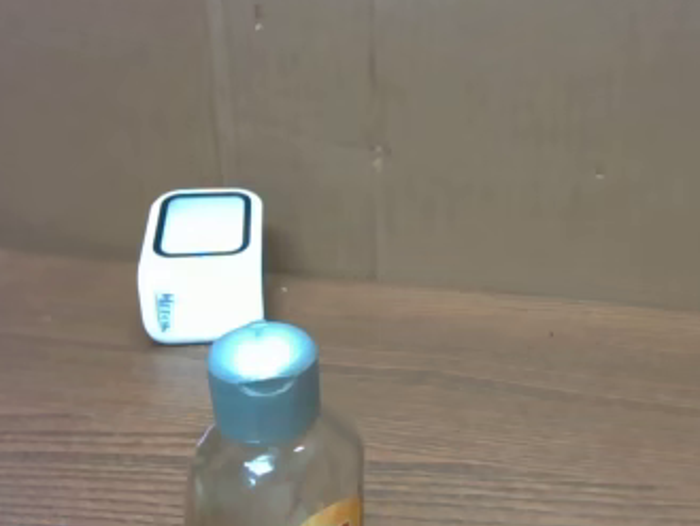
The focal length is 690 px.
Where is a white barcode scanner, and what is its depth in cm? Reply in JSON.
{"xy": [201, 299], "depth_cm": 51.4}
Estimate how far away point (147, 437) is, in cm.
42.2
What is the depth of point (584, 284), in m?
0.623
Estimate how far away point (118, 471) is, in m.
0.392
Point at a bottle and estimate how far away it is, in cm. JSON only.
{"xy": [273, 497], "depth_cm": 19.8}
